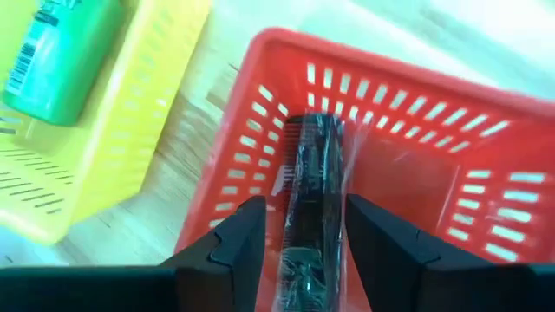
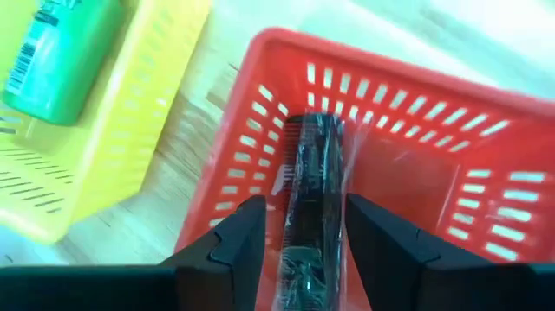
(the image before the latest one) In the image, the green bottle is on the left.
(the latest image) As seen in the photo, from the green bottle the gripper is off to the right.
